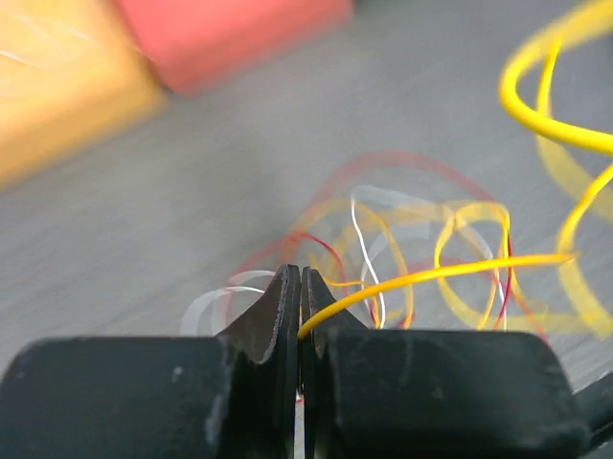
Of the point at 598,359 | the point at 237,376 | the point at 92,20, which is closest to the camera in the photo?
the point at 237,376

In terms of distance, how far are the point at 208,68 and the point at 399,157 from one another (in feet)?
0.579

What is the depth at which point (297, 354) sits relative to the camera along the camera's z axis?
87 mm

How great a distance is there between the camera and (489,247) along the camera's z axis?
0.319 m

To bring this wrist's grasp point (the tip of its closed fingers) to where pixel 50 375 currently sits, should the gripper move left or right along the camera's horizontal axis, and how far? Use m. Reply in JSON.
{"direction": "left", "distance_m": 0.018}

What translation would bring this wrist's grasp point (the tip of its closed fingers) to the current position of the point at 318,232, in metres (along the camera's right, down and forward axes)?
(0.013, -0.017, 0.167)

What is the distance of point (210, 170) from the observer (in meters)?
0.320

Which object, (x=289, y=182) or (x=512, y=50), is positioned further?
(x=512, y=50)

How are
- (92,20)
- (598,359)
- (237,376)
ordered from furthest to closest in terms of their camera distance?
1. (92,20)
2. (598,359)
3. (237,376)

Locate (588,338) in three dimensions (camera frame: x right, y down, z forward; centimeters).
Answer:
(23.6, 9.0, 31.2)

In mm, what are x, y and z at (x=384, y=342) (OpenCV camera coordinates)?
(7, 10, 34)

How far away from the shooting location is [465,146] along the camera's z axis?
1.083 feet

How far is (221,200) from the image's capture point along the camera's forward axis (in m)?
0.318

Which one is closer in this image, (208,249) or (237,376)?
(237,376)

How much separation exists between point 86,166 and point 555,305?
415 mm

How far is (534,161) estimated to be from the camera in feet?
1.084

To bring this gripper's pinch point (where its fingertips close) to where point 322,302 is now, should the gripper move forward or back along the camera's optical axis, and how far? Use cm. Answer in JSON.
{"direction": "back", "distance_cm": 4.7}

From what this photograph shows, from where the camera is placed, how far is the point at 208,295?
1.008 ft

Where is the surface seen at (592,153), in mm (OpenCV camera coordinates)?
(255, -70, 333)

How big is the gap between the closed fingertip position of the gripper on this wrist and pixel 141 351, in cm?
11.7

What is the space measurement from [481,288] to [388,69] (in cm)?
20.9

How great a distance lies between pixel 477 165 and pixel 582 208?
100 millimetres

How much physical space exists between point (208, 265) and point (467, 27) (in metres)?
0.319

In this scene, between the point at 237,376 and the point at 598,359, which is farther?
the point at 598,359

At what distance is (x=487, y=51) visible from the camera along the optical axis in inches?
13.49

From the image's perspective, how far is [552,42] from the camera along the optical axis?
346 millimetres

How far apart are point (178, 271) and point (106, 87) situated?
0.485 feet
